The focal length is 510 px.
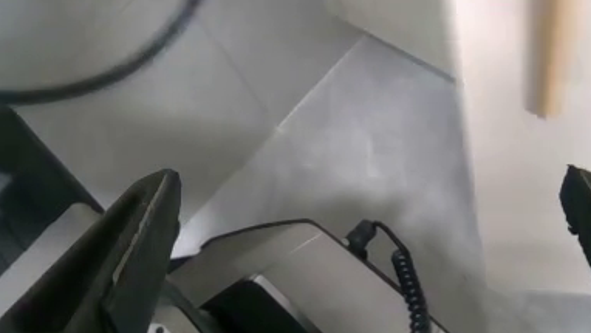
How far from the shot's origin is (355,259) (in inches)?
30.89

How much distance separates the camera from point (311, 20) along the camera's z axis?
0.948 meters

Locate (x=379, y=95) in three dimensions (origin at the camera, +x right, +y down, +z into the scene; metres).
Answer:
(0.158, -0.133, 0.958)

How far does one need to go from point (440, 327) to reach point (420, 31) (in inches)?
17.58

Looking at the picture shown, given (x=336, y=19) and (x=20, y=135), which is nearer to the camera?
(x=20, y=135)

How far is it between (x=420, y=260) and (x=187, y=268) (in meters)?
0.367

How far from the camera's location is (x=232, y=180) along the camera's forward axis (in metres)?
1.052

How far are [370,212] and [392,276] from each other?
122 mm

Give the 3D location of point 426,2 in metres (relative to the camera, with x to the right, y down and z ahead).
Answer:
(0.174, -0.217, 0.680)

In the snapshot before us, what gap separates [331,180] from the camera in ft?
3.095

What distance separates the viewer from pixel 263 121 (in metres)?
1.026

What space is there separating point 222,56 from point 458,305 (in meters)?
0.557

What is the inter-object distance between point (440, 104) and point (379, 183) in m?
0.175

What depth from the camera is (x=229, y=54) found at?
88.9 cm

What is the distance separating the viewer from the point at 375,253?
32.89 inches

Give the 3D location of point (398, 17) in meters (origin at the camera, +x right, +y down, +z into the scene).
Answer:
(0.155, -0.223, 0.774)

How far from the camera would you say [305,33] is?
96.2 cm

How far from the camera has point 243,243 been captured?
80.0 cm

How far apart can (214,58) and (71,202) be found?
372 millimetres
